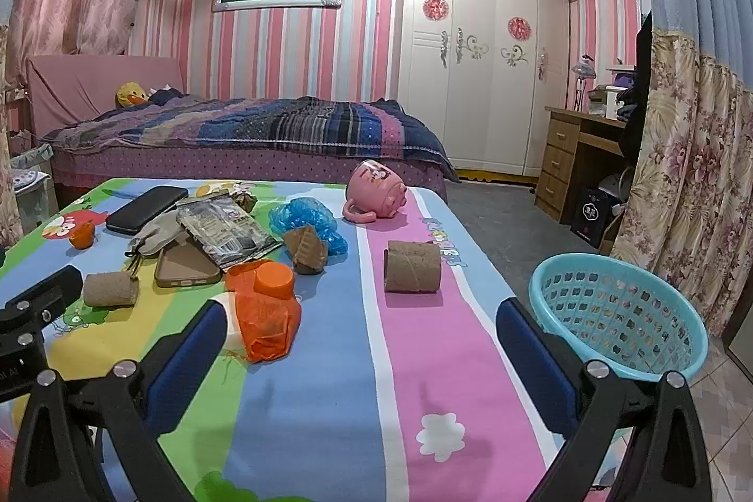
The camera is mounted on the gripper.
Planning a pinch grasp on the pink mug: how wide is it? Answer: 3.6 inches
How far do you reckon the orange plastic bag near column 263, row 286 is from the white wardrobe near column 486, row 16? Answer: 111.0 inches
